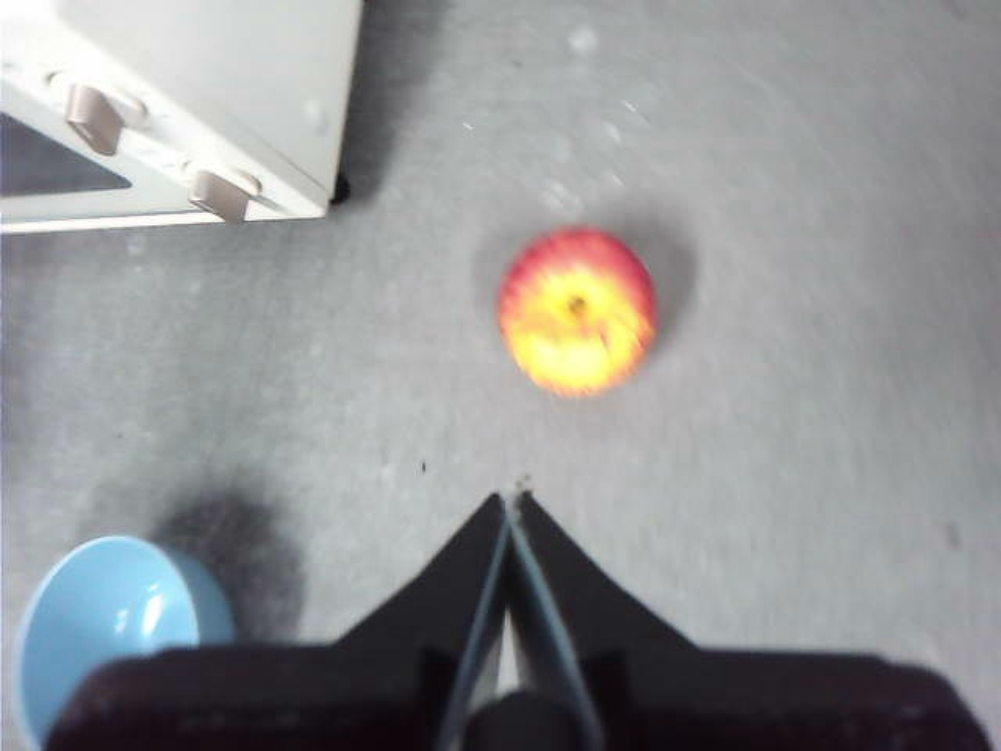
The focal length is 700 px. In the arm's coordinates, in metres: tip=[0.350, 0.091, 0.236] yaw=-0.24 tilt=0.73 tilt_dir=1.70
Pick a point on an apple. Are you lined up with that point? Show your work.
Apple: at (579, 298)
Where the gripper would land if it went straight down: (652, 560)
Gap right in the picture ≈ -0.019 m
Gap up in the picture ≈ 0.110 m
Picture right, in the arm's axes = (cos(yaw), sin(yaw)) = (cos(-0.24), sin(-0.24)) = (0.971, -0.238)
Picture up, in the arm's axes = (-sin(yaw), cos(yaw)) = (0.238, 0.971)
Move = gap right × picture right + gap up × picture up = -0.019 × (0.971, -0.238) + 0.110 × (0.238, 0.971) = (0.008, 0.111) m
Goal = tip + move = (0.350, 0.091) + (0.008, 0.111) = (0.358, 0.202) m
Distance to move = √(0.008² + 0.111²) = 0.111 m
Lined up (within 0.02 m)? 0.111 ≥ 0.02, so no
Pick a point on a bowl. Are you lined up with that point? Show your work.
Bowl: at (122, 598)
Where the gripper would land if it went straight down: (652, 560)
Gap right in the picture ≈ -0.299 m
Gap up in the picture ≈ -0.021 m
Picture right, in the arm's axes = (cos(yaw), sin(yaw)) = (cos(-0.24), sin(-0.24)) = (0.971, -0.238)
Picture up, in the arm's axes = (-sin(yaw), cos(yaw)) = (0.238, 0.971)
Move = gap right × picture right + gap up × picture up = -0.299 × (0.971, -0.238) + (-0.021) × (0.238, 0.971) = (-0.295, 0.051) m
Goal = tip + move = (0.350, 0.091) + (-0.295, 0.051) = (0.055, 0.142) m
Distance to move = √((-0.295)² + 0.051²) = 0.299 m
Lined up (within 0.02 m)? 0.299 ≥ 0.02, so no
